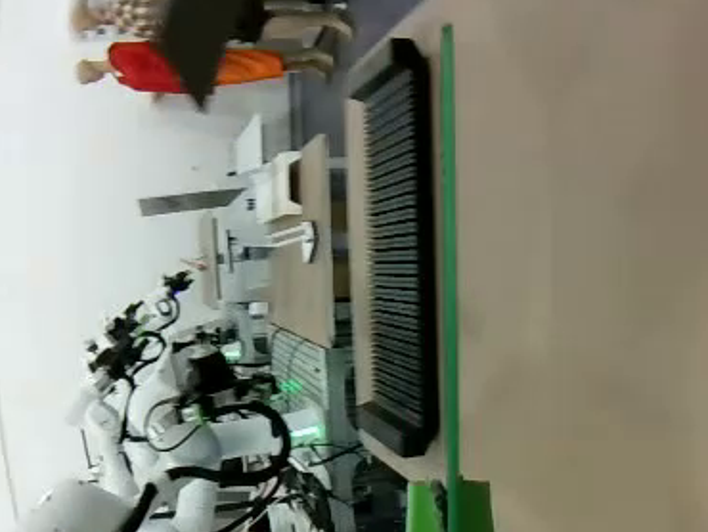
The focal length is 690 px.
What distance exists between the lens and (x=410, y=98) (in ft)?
2.515

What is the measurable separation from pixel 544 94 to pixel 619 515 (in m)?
0.338

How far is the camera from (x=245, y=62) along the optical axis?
425.1 cm

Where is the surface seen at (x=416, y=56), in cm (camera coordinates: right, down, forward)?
(6.7, -23.9, 76.2)

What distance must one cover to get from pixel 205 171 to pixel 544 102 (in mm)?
4712

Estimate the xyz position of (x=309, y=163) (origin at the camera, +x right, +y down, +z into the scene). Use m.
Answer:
(-0.132, -0.294, 1.973)

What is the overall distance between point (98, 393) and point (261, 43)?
3036 millimetres

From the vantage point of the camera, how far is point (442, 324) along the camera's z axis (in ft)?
2.494

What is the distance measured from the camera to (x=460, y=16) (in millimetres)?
689

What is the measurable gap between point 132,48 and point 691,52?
4.129 meters

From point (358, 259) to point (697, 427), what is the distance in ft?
2.236

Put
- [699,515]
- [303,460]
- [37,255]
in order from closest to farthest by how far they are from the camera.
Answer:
[699,515] < [303,460] < [37,255]

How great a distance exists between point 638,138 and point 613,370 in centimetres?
16.5

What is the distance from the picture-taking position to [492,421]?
2.123 ft

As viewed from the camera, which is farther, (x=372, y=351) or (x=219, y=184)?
(x=219, y=184)

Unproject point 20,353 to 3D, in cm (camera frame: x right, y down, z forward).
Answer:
(-249.7, 59.1, 471.1)

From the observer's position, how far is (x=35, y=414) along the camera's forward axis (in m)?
4.760

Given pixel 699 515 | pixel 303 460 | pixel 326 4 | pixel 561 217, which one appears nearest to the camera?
pixel 699 515

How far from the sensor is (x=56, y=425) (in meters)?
4.806

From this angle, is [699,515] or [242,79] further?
[242,79]

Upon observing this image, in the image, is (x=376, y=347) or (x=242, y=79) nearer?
(x=376, y=347)

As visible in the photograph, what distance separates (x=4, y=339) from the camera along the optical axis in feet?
15.324

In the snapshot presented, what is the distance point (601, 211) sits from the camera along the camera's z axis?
476 mm
